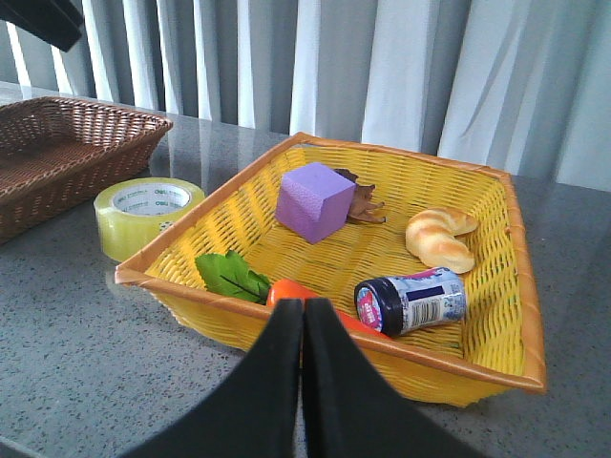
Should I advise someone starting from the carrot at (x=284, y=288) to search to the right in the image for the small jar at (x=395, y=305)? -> yes
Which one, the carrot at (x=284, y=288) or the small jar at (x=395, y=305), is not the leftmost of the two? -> the small jar
